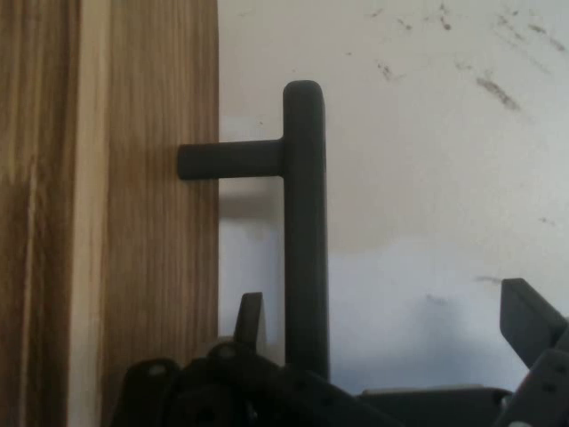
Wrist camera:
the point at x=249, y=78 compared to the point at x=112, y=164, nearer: The point at x=112, y=164
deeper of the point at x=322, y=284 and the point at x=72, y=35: The point at x=322, y=284
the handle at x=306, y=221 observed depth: 0.190m
